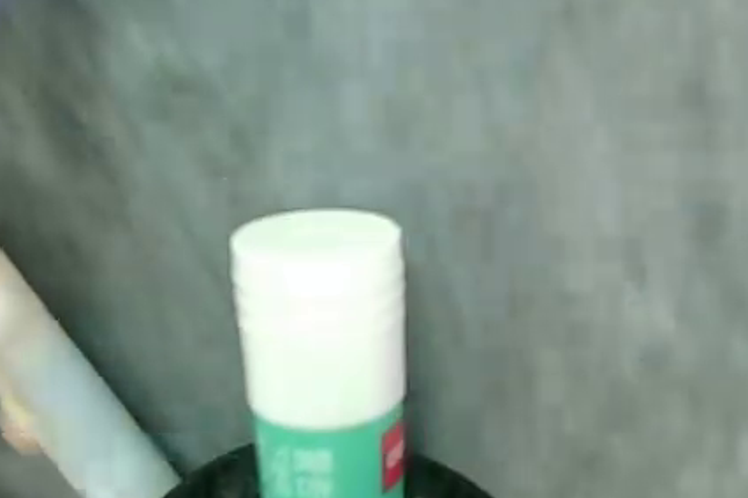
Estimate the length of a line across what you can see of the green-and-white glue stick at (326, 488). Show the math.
True span ~ 2.0 cm
Edges: (260, 494), (404, 483)
Span in pixels = sqrt((404 - 260)**2 + (494 - 483)**2) = 144 px
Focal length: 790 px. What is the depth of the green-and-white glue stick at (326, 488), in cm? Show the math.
Depth = focal length * true span / span in pixels = 790 * 2.0 / 144 = 11.0 cm
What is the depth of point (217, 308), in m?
0.108
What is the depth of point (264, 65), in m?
0.092
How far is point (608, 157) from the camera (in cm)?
9.5
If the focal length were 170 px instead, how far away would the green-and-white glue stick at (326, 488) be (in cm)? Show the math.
Depth = focal length * true span / span in pixels = 170 * 2.0 / 144 = 2.4 cm
